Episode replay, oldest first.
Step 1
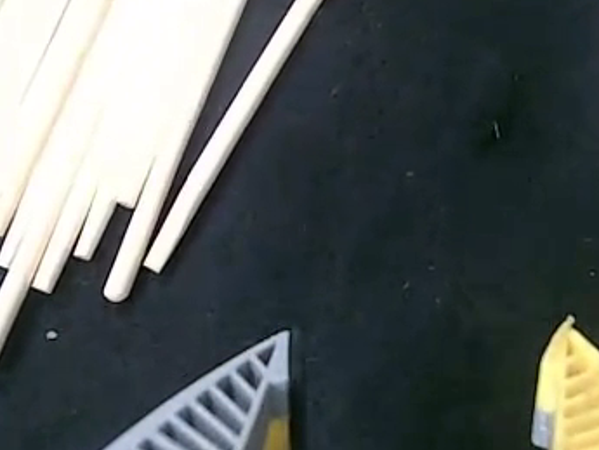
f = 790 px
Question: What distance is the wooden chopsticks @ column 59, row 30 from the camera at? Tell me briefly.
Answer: Around 20.8 cm.

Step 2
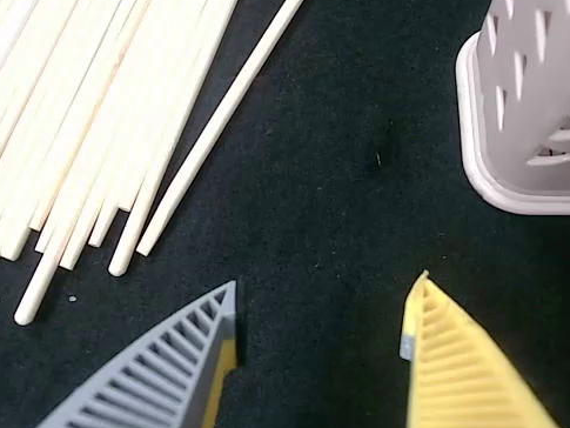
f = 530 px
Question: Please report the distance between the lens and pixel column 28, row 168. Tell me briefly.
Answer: 19.1 cm, roughly.

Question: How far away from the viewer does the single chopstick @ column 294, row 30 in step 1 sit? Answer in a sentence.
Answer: I'd say 19.8 cm.

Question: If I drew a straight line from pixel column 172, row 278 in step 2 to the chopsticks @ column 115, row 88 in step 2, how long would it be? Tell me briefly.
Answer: ~7.8 cm

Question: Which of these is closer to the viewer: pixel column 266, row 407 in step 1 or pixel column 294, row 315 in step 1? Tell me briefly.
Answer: Pixel column 266, row 407 in step 1.

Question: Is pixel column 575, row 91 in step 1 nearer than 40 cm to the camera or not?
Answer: Yes.

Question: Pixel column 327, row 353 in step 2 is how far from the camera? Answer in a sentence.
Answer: The depth is 16.4 cm.

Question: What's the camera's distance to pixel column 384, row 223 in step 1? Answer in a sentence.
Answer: I'd estimate 18.0 cm.

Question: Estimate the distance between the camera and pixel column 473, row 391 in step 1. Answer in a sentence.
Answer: The camera is 16.5 cm from pixel column 473, row 391 in step 1.

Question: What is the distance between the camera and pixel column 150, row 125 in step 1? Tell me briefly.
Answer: 19.5 cm, roughly.

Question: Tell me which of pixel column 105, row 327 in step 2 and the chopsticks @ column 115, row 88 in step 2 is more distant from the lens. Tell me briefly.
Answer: Looks like the chopsticks @ column 115, row 88 in step 2.

